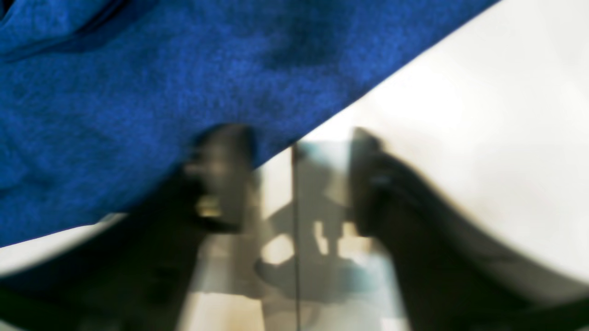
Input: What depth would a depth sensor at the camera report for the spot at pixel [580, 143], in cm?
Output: 10.5
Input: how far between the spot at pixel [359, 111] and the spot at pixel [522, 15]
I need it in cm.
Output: 7.5
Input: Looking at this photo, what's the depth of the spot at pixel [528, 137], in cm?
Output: 10.6
